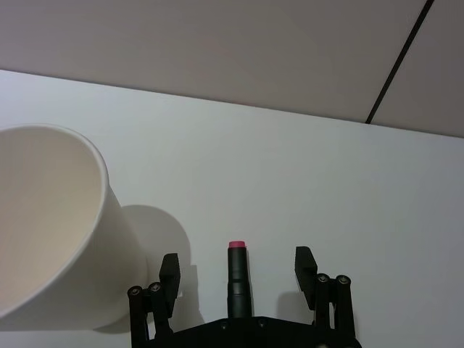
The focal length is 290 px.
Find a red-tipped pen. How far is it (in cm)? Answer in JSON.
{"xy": [236, 262], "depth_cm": 20.6}
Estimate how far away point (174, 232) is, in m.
0.233
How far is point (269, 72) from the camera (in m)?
0.258
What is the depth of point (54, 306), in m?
0.110
